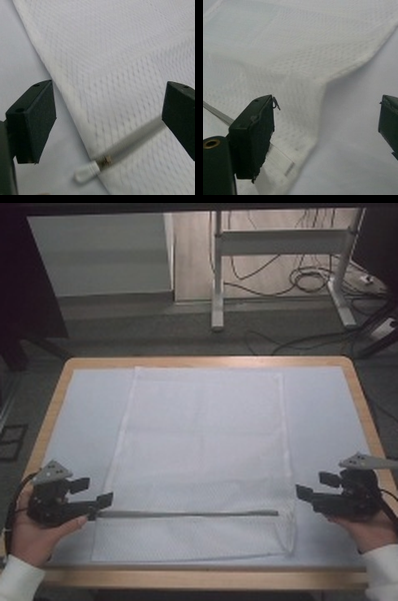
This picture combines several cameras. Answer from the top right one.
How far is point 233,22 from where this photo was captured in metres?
0.34

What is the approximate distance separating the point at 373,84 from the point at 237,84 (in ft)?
0.57

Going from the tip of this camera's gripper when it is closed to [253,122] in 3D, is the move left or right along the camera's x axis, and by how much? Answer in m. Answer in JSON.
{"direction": "left", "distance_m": 0.035}

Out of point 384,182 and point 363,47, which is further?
point 363,47

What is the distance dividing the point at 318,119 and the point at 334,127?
0.065ft

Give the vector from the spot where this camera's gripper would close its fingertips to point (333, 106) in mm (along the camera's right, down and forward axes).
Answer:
(19, 3, 74)

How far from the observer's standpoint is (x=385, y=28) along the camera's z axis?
0.22m

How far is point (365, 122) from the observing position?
0.17 m

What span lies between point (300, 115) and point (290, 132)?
0.80 inches

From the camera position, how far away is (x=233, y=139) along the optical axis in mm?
71

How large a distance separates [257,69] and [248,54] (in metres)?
0.04

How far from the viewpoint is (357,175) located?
14.5 centimetres

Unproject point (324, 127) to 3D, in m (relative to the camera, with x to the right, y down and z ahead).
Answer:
(0.024, 0.031, 0.176)

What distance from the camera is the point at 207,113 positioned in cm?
23.2

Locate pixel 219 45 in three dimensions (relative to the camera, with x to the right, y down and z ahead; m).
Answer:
(-0.139, -0.090, 0.312)

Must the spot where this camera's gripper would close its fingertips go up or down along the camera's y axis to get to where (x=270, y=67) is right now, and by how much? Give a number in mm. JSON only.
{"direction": "up", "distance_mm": 47}

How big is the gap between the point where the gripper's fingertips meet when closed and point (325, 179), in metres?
0.07

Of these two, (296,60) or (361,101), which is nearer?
(361,101)

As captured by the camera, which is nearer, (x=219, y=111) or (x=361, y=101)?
(x=361, y=101)

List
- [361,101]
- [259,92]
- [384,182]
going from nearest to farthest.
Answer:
[384,182] < [361,101] < [259,92]

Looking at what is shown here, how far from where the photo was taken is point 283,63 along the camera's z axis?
0.24m

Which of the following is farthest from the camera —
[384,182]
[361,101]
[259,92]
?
[259,92]

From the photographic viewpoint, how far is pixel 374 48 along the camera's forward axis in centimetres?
21.0

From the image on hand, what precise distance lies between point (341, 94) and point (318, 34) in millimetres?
110

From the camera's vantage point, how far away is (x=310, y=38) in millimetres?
254

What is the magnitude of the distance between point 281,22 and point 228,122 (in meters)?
0.18

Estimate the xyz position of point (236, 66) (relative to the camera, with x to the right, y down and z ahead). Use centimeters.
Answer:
(-9.4, -4.6, 26.7)
